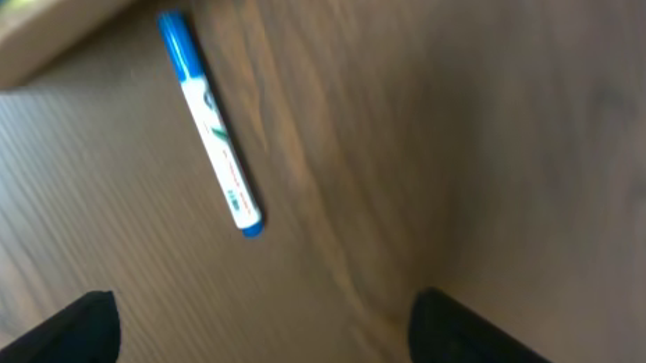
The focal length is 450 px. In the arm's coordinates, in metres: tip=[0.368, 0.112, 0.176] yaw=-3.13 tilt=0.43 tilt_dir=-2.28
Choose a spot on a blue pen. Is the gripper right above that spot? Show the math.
Blue pen: pixel (173, 27)
Where the gripper would land: (173, 180)
Gap right in the image ≈ 0.000 m
Gap up in the image ≈ 0.088 m
Image right, in the arm's axes = (cos(yaw), sin(yaw)) = (cos(-3.13), sin(-3.13)) = (-1.000, -0.012)
Image up, in the arm's axes = (-sin(yaw), cos(yaw)) = (0.012, -1.000)
Move = gap right × image right + gap up × image up = 0.000 × (-1.000, -0.012) + 0.088 × (0.012, -1.000) = (0.001, -0.088) m
Goal = tip + move = (0.368, 0.112) + (0.001, -0.088) = (0.369, 0.024) m
Length of the move = √(0.001² + (-0.088)²) = 0.088 m
Lined up (within 0.02 m)? 0.088 ≥ 0.02, so no
